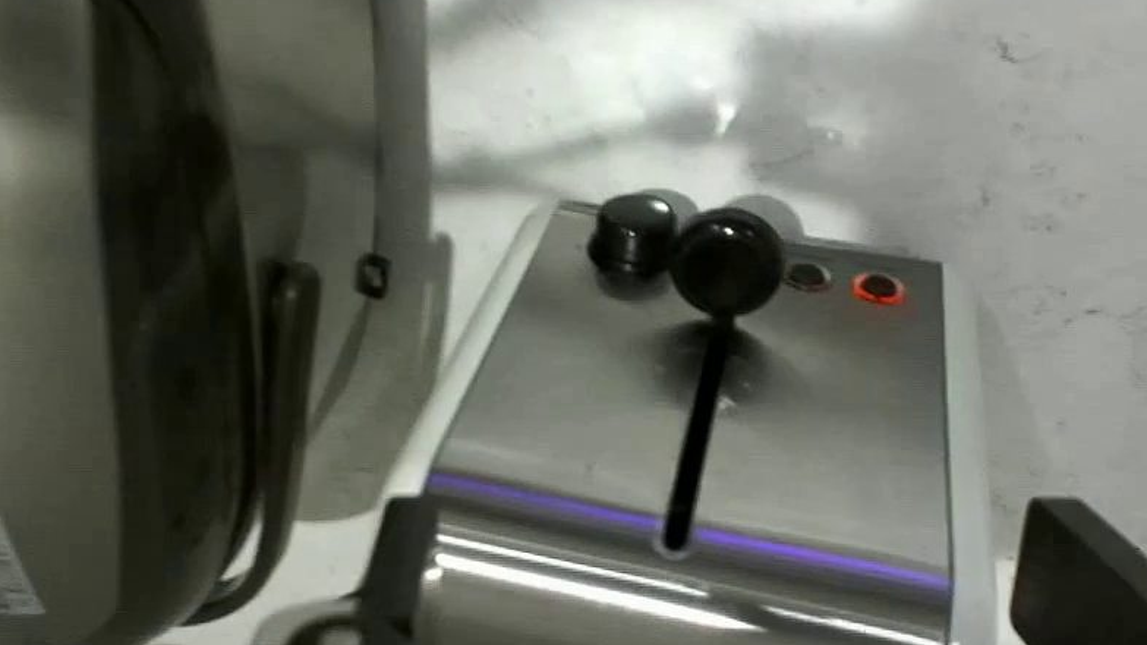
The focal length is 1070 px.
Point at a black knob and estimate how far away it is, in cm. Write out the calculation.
Location: (725, 251)
Edges: (671, 262), (784, 262)
Size in pixels = 784 - 671 = 113 px
Real size ≈ 3.1 cm
Distance from the camera = focal length × real size / size in pixels = 1070 × 3.1 / 113 = 29.4 cm
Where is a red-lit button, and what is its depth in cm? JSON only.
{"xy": [875, 288], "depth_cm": 31.8}
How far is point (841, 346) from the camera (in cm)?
29.6
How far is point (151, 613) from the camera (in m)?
0.321
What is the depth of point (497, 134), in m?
0.390
